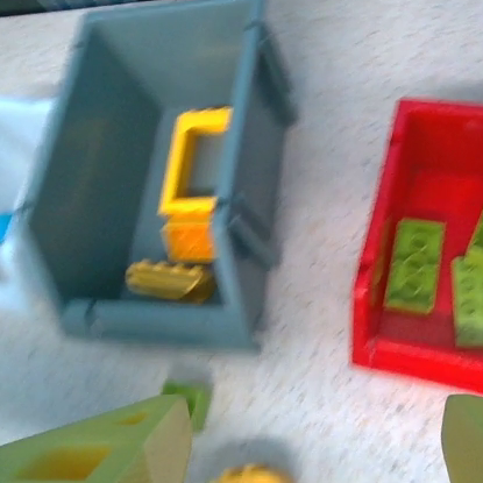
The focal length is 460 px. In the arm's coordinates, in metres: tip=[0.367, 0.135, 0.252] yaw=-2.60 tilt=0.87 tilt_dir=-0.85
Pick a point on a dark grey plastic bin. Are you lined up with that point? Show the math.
Dark grey plastic bin: at (109, 115)
Spot straight below the gripper: (390, 431)
Error right in the picture ≈ -0.207 m
Error up in the picture ≈ 0.241 m
Picture right, in the arm's axes = (cos(yaw), sin(yaw)) = (cos(-2.60), sin(-2.60)) = (-0.857, -0.516)
Picture up, in the arm's axes = (-sin(yaw), cos(yaw)) = (0.516, -0.857)
Move = error right · picture right + error up · picture up = -0.207 · (-0.857, -0.516) + 0.241 · (0.516, -0.857) = (0.302, -0.100) m
New position = tip + move = (0.367, 0.135) + (0.302, -0.100) = (0.669, 0.035) m
Distance to move = √(0.302² + (-0.100)²) = 0.318 m
Lined up (within 0.02 m)? 0.318 ≥ 0.02, so no
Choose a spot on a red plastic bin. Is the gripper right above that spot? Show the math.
Red plastic bin: at (482, 113)
Spot straight below the gripper: (390, 431)
Error right in the picture ≈ 0.078 m
Error up in the picture ≈ 0.189 m
Picture right, in the arm's axes = (cos(yaw), sin(yaw)) = (cos(-2.60), sin(-2.60)) = (-0.857, -0.516)
Picture up, in the arm's axes = (-sin(yaw), cos(yaw)) = (0.516, -0.857)
Move = error right · picture right + error up · picture up = 0.078 · (-0.857, -0.516) + 0.189 · (0.516, -0.857) = (0.031, -0.202) m
New position = tip + move = (0.367, 0.135) + (0.031, -0.202) = (0.398, -0.067) m
Distance to move = √(0.031² + (-0.202)²) = 0.204 m
Lined up (within 0.02 m)? 0.204 ≥ 0.02, so no
